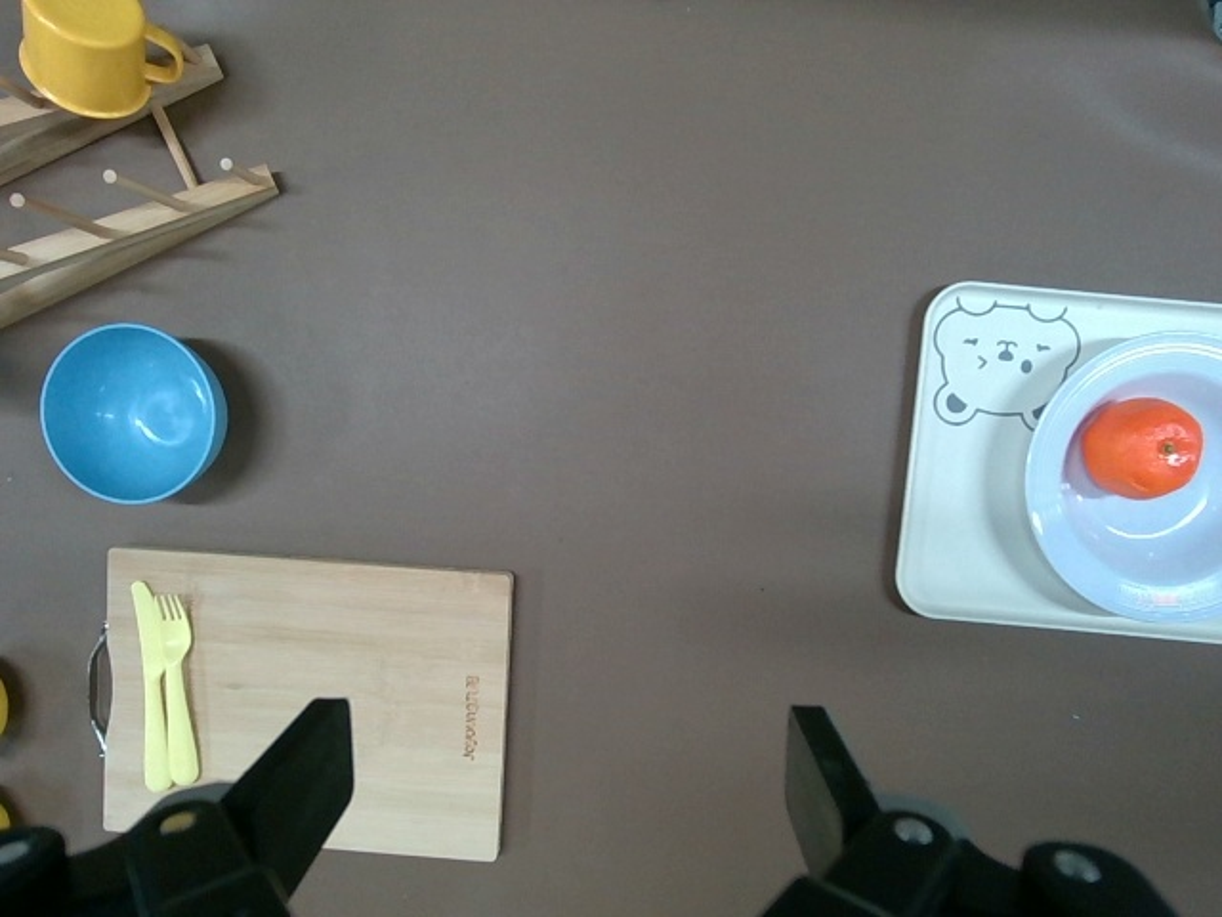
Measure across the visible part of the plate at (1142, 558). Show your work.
Physical size ≈ 21.5 cm
Edge pixels: (1123, 342), (1123, 616)
Size in the image = 616 - 342 = 274 px
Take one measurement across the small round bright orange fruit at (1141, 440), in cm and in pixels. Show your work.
Physical size ≈ 7.5 cm
Edge pixels: (1141, 398), (1141, 497)
Size in the image = 497 - 398 = 99 px
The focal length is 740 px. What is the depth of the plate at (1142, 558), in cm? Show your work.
Depth = focal length · physical size / size in the image = 740 · 21.5 / 274 = 58.1 cm
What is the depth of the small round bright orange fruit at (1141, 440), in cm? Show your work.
Depth = focal length · physical size / size in the image = 740 · 7.5 / 99 = 56.1 cm
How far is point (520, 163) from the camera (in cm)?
58.6
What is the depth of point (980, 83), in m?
0.576
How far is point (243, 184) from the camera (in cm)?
57.1
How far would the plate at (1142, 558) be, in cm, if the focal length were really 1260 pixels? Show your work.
Depth = focal length · physical size / size in the image = 1260 · 21.5 / 274 = 98.9 cm
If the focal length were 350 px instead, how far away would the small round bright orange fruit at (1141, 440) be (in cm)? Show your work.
Depth = focal length · physical size / size in the image = 350 · 7.5 / 99 = 26.5 cm
